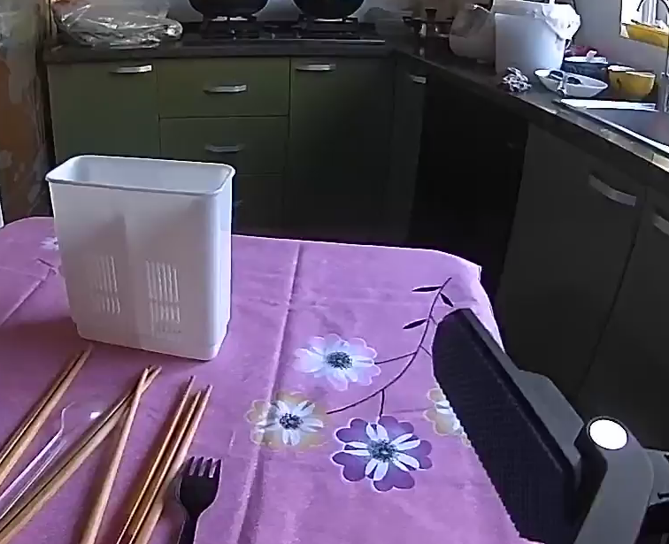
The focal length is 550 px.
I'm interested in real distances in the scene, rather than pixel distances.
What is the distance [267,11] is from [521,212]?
152.6 cm

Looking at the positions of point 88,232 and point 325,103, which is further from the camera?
point 325,103

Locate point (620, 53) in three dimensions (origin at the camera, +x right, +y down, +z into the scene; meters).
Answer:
(0.933, -0.606, 1.439)

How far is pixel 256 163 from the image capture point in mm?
1968

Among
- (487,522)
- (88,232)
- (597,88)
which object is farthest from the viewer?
(597,88)

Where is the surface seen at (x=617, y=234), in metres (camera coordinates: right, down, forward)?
(0.512, -0.041, 0.885)

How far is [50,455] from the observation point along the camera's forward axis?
1.099 feet

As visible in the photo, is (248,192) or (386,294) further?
(248,192)

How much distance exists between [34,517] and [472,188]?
1340mm

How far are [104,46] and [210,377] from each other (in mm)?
1654

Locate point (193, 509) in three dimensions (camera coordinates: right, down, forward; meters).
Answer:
(-0.079, 0.154, 0.315)

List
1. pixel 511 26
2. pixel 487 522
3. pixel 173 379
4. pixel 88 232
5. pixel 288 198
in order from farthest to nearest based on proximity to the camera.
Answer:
pixel 288 198 → pixel 511 26 → pixel 173 379 → pixel 88 232 → pixel 487 522

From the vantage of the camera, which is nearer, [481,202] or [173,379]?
[173,379]

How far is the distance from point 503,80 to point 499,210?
1.069 feet

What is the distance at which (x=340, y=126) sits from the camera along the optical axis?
1962 millimetres

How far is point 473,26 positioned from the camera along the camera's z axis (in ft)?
4.98

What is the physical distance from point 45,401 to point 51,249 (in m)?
0.27

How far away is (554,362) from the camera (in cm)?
110.3

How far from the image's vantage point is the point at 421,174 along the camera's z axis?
177.7cm

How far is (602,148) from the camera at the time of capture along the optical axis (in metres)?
0.90

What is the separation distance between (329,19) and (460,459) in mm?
2046

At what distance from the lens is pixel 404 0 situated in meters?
2.29

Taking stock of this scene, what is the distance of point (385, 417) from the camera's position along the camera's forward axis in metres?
0.41
